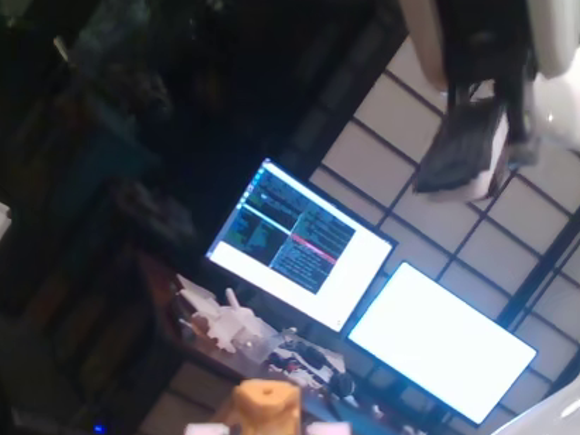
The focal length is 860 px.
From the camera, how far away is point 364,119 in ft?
10.346

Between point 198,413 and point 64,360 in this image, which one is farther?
point 198,413

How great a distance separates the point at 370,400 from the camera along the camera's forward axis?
2.433 meters

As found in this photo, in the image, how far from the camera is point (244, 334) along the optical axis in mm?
1980

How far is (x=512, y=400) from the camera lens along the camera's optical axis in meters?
2.985

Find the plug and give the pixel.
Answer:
[264,403]

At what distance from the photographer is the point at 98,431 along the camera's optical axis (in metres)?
1.776

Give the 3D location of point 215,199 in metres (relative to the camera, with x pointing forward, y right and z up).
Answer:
(3.166, -0.275, 0.065)

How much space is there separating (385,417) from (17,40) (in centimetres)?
168.3

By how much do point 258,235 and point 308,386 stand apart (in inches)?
15.73

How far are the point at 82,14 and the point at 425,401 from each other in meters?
1.688

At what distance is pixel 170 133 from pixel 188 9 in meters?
0.435

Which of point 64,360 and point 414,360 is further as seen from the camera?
point 414,360

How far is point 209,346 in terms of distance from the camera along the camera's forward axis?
6.024 feet

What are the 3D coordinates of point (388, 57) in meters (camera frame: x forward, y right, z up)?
(3.276, 0.372, 0.603)

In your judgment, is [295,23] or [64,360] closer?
[64,360]

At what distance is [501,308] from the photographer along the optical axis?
292.9 centimetres

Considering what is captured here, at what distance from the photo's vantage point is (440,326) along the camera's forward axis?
2.498 meters
